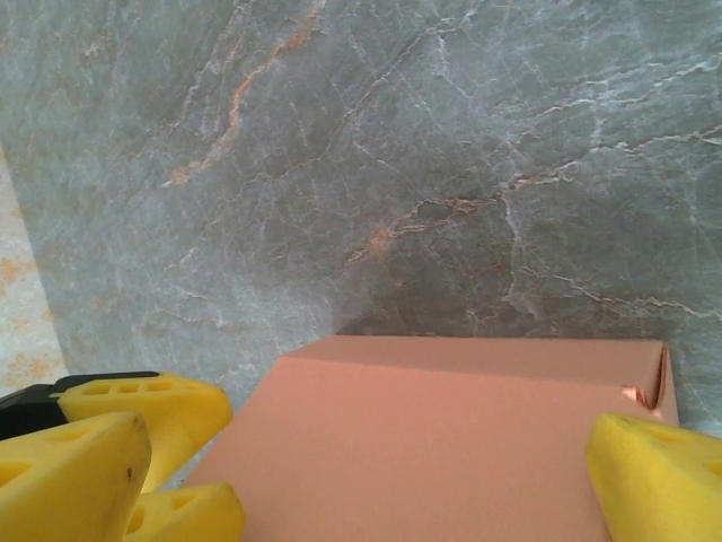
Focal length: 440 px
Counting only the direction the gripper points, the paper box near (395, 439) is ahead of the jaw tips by 0.029 metres.
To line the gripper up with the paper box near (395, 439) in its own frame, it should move 0.009 metres to the right and 0.034 metres down.
